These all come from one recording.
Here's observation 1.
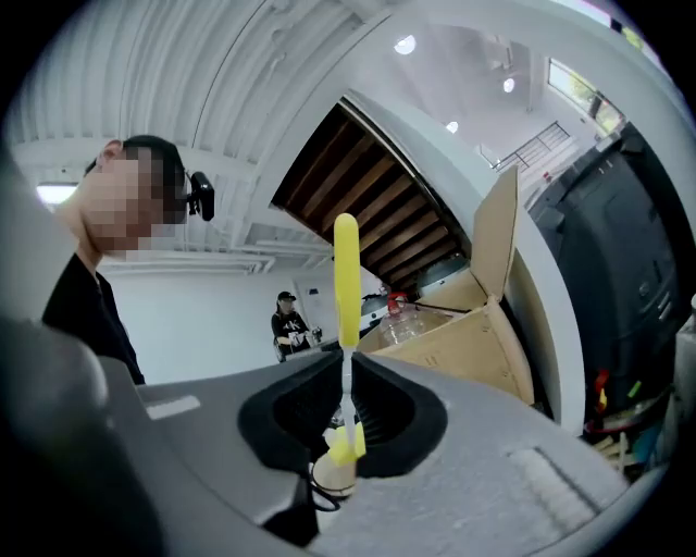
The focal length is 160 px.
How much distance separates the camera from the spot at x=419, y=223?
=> I'd estimate 6.1 ft.
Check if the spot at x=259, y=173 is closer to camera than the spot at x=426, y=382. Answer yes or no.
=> No.
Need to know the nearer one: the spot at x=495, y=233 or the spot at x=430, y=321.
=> I'd say the spot at x=495, y=233.
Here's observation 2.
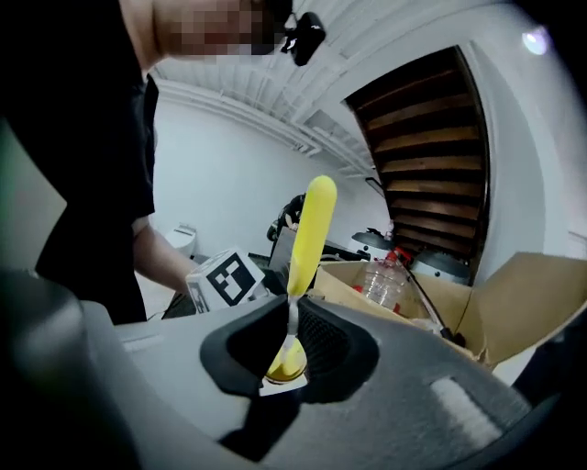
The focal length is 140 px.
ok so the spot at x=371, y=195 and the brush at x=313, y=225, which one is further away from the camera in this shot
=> I think the spot at x=371, y=195.
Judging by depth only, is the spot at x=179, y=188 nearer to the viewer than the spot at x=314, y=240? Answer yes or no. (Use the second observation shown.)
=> No.
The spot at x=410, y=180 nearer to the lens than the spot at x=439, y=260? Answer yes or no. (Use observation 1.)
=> Yes.
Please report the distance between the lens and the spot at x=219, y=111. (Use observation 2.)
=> The camera is 5.4 ft from the spot at x=219, y=111.
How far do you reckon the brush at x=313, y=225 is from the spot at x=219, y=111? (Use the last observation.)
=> Best guess: 9.0 ft.
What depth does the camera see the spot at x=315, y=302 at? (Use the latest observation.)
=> Somewhere near 0.3 ft.
